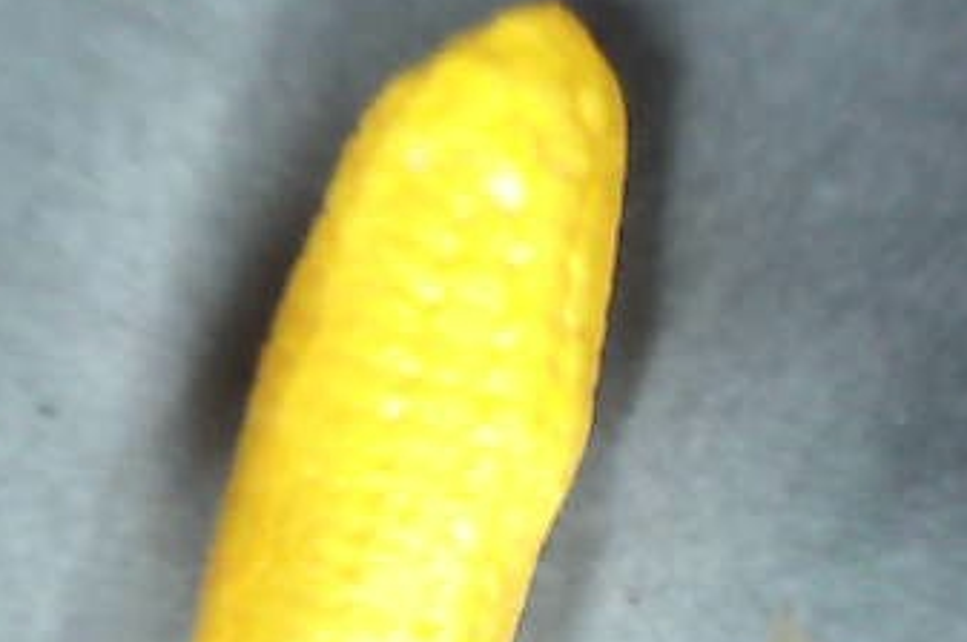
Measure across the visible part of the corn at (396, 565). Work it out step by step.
Physical size ≈ 3.6 cm
Edge pixels: (221, 516), (524, 602)
Apparent size = sqrt((524 - 221)^2 + (602 - 516)^2) = 315 px
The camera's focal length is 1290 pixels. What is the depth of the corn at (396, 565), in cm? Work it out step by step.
Depth = focal length * physical size / apparent size = 1290 * 3.6 / 315 = 14.7 cm
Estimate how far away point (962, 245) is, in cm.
15.4
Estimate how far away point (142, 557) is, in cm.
17.6
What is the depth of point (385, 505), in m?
0.138
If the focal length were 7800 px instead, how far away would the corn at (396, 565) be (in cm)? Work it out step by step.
Depth = focal length * physical size / apparent size = 7800 * 3.6 / 315 = 89.1 cm
